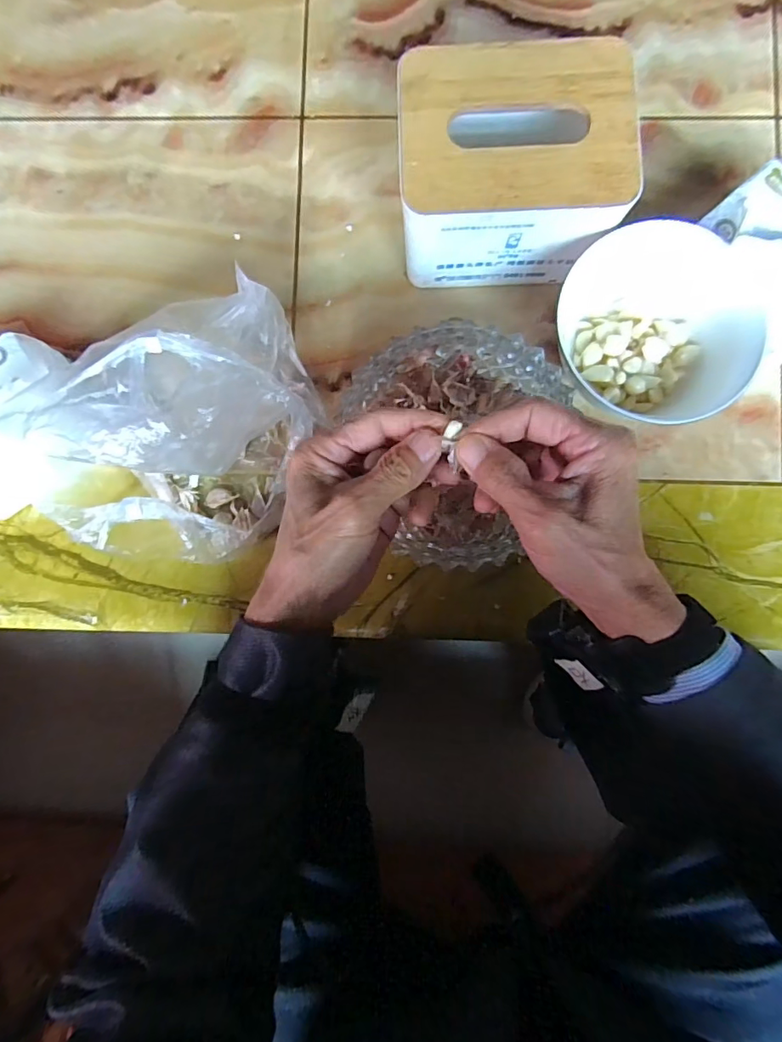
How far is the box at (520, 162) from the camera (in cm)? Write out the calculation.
Edge pixels: (520, 41), (520, 285)
True size ≈ 18.4 cm
Size in pixels = 285 - 41 = 244 px
Focal length ≈ 480 px
Depth = focal length · true size / size in pixels = 480 · 18.4 / 244 = 36.2 cm
